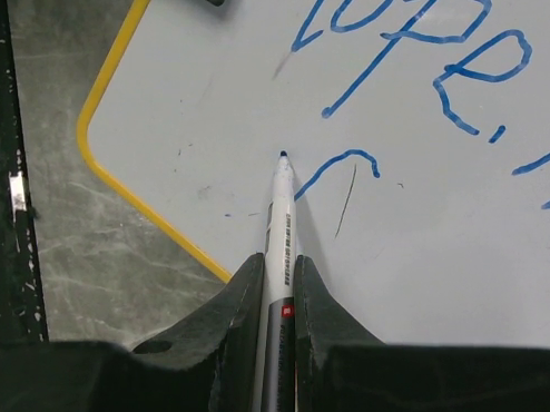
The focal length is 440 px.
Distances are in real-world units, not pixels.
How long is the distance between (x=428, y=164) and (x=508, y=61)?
0.145ft

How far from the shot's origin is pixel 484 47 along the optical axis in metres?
0.147

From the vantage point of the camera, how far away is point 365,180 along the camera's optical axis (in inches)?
6.87

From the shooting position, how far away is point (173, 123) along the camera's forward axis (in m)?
0.193

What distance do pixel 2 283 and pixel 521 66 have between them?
0.359 meters

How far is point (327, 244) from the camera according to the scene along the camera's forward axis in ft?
0.615

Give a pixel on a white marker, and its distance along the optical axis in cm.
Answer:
[280, 238], 13.9 cm

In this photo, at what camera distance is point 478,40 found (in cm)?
14.7

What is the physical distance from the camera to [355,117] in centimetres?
16.8

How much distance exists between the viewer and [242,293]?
11.0 centimetres

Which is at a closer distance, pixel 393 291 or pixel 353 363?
pixel 353 363

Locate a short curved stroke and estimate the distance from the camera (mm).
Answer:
(349, 154), 174 mm

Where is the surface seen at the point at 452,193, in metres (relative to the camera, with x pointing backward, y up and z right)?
(-0.165, 0.005, 0.068)

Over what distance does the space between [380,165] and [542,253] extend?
7.0 centimetres

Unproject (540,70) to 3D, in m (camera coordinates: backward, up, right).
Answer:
(-0.144, 0.046, 0.090)

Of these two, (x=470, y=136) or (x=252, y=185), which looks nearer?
(x=470, y=136)

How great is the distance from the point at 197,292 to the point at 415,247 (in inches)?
8.07

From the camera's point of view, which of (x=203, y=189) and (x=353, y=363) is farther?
(x=203, y=189)

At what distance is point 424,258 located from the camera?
0.176m
